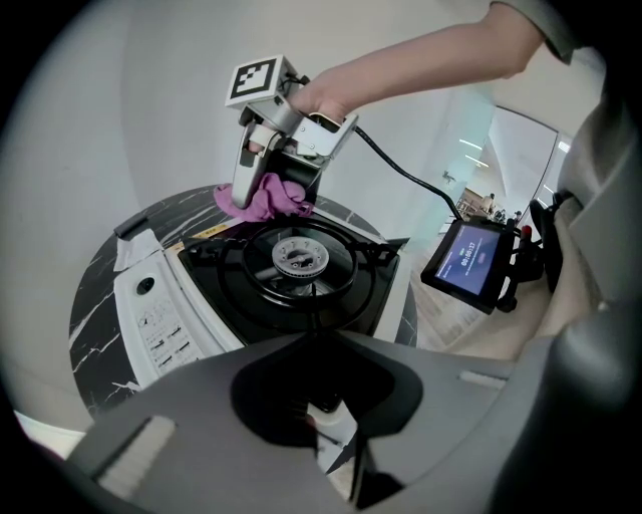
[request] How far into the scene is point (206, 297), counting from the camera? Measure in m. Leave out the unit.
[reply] 0.114
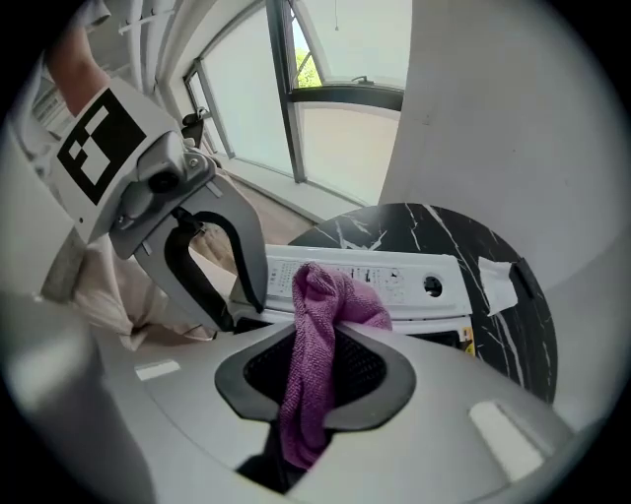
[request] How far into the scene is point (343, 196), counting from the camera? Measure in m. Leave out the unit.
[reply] 1.301
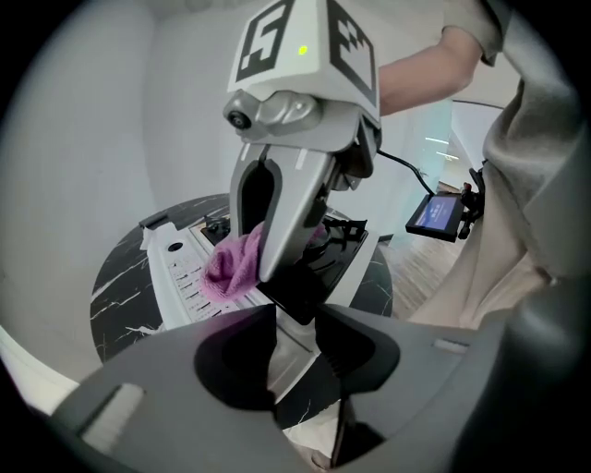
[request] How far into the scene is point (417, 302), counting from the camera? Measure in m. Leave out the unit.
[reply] 1.081
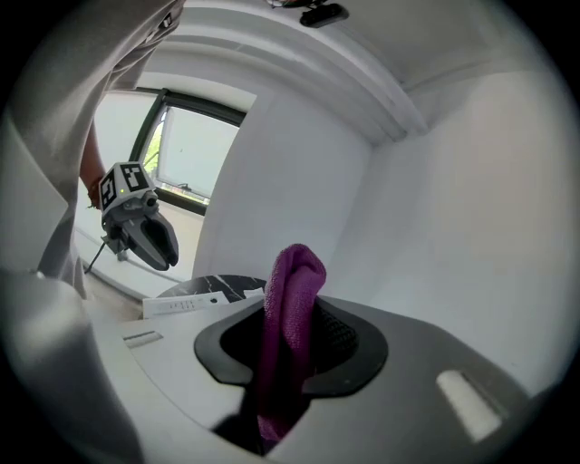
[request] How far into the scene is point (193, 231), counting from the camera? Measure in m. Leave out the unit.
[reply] 1.074
